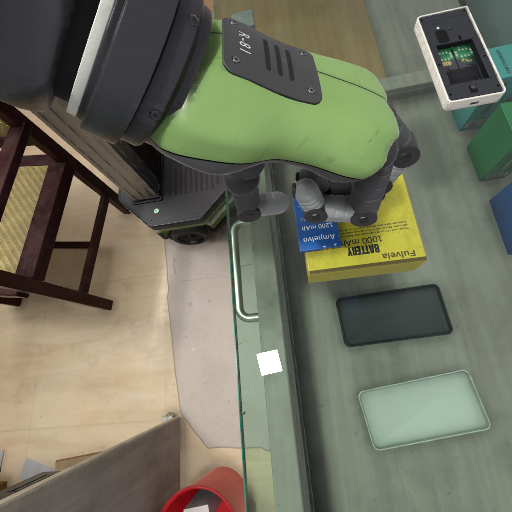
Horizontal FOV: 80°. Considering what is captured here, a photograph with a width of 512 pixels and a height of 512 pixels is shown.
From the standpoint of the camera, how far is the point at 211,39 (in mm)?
108

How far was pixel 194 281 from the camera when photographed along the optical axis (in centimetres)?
134.7

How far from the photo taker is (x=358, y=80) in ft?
0.442

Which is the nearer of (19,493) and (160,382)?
(19,493)

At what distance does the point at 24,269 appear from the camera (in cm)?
98.4

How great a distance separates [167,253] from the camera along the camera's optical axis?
1411mm

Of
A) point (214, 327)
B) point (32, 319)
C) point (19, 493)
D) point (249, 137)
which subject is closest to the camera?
point (249, 137)

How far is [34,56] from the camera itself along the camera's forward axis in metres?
0.081

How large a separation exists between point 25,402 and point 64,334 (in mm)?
311

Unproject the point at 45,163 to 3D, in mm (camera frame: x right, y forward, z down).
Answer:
(-779, 1113, -342)

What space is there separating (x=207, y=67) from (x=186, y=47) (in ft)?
0.036

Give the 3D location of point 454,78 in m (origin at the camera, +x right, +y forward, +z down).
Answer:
(0.200, 0.303, -0.179)

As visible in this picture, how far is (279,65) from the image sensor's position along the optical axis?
0.114 m

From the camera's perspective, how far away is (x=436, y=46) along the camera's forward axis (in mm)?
312

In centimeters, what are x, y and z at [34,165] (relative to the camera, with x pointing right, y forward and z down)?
(-82.4, 112.0, -33.7)

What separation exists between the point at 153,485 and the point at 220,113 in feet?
3.732

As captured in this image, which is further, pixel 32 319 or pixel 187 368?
pixel 32 319

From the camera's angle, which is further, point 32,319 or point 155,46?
point 32,319

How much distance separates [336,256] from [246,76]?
0.165 metres

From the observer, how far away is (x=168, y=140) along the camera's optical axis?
10.8cm

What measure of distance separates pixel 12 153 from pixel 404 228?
111.3cm

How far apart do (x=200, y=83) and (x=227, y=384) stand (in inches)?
48.50

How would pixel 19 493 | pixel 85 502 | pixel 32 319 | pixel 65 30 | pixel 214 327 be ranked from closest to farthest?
pixel 65 30
pixel 19 493
pixel 85 502
pixel 214 327
pixel 32 319
